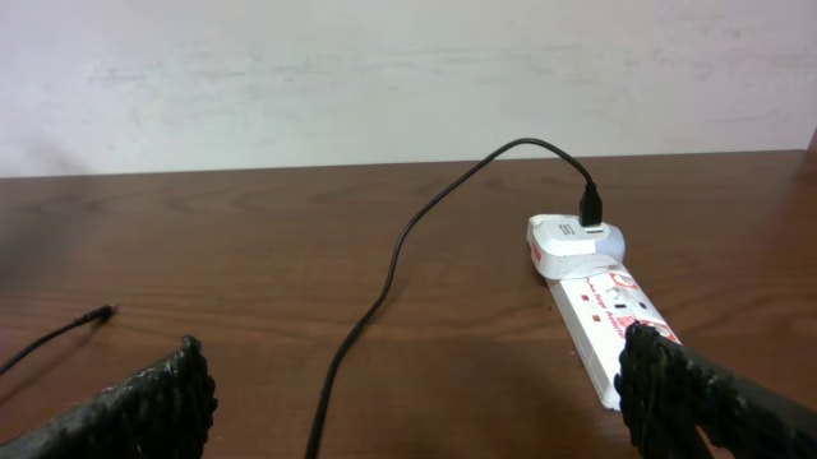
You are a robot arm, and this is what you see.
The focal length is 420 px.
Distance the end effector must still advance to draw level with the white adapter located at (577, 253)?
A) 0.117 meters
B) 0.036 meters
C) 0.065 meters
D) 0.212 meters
D
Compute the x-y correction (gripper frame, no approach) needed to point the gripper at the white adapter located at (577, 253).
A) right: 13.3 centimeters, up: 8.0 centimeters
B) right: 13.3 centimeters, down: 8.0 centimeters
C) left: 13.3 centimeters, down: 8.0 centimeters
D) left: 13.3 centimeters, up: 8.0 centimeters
B
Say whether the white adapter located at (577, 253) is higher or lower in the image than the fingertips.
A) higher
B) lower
A
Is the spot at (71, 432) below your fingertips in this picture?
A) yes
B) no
A
